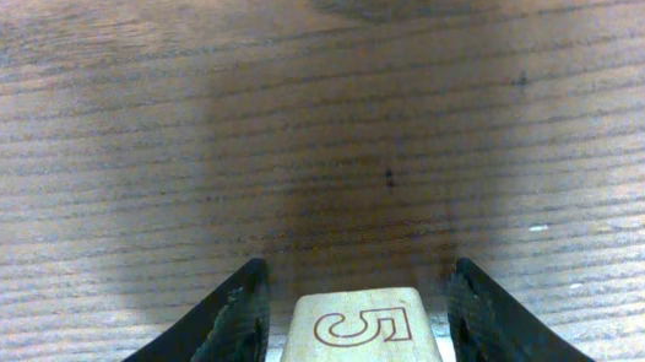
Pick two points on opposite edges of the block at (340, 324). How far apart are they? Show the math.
Physical size ≈ 2.8 cm
Edges: (291, 324), (428, 324)
Size in the image = 428 - 291 = 137 px
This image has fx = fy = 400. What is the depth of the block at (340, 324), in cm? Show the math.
Distance = focal length × physical size / size in the image = 400 × 2.8 / 137 = 8.2 cm
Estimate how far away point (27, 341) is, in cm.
9.7
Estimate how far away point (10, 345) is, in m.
0.097
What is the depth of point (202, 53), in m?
0.091
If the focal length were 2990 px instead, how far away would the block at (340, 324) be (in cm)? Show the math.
Distance = focal length × physical size / size in the image = 2990 × 2.8 / 137 = 61.1 cm
